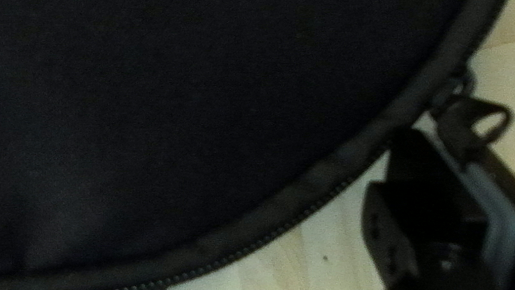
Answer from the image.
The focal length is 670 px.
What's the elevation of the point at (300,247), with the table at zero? About 0.0 centimeters.
